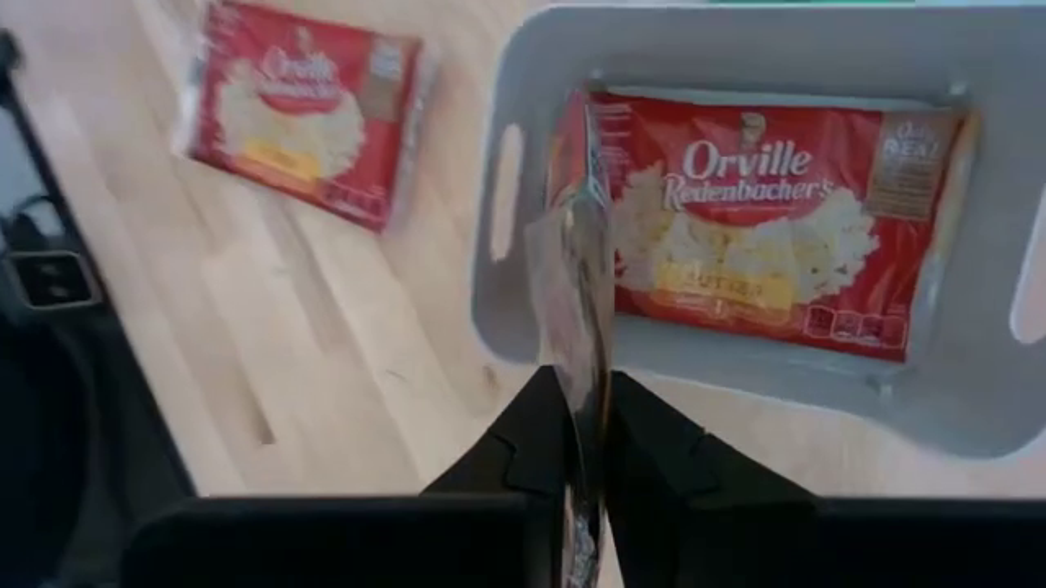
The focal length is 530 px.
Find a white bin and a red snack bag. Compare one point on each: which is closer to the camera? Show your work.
White bin: at (876, 51), depth ≈ 18.0 cm
Red snack bag: at (778, 198), depth ≈ 22.6 cm
Comparison: 18.0 < 22.6
Closer to the camera: white bin
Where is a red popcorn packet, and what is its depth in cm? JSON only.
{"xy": [303, 97], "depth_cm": 30.5}
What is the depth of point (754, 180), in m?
0.23
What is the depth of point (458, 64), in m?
0.29
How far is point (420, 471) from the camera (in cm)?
32.6
